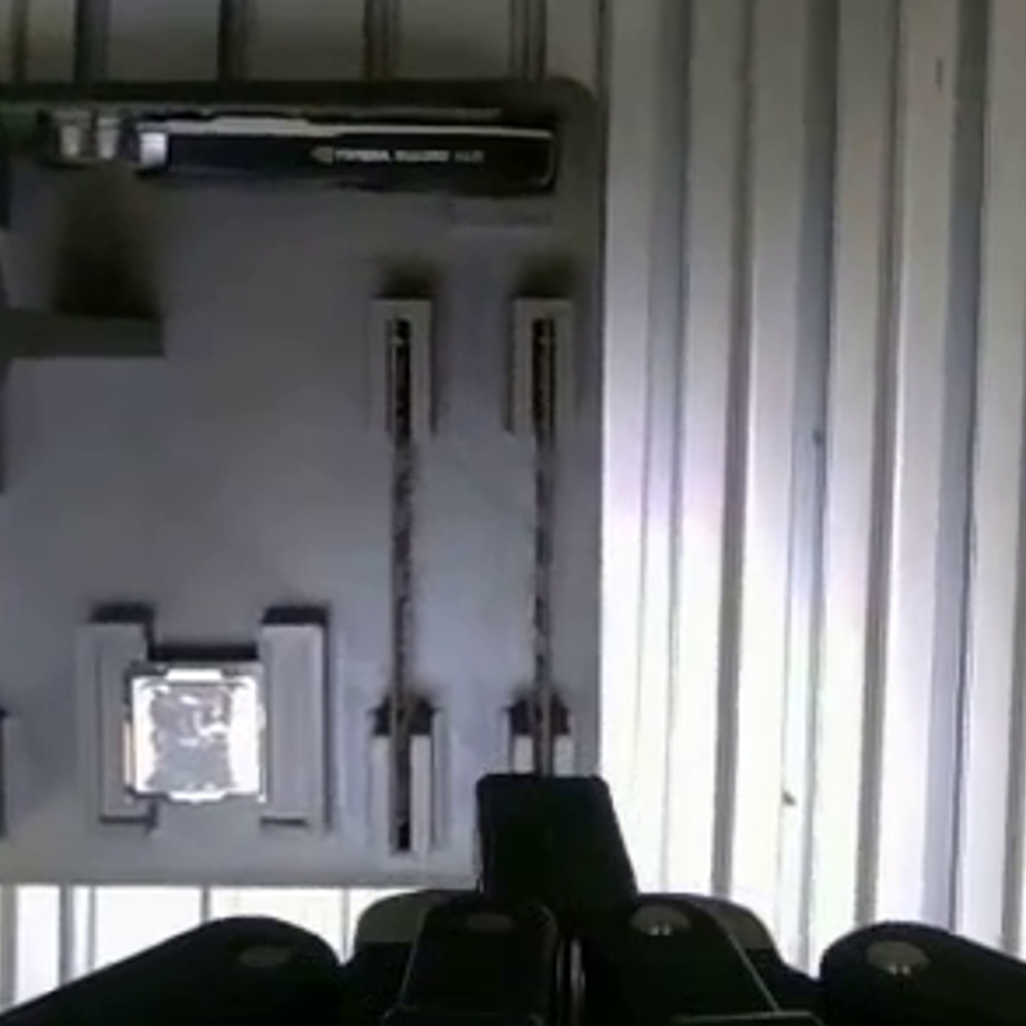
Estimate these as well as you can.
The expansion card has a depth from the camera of 29.3 cm.
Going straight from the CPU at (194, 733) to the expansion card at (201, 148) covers 15.5 cm.
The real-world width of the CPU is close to 3.6 cm.
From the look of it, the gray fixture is 36.6 cm from the camera.
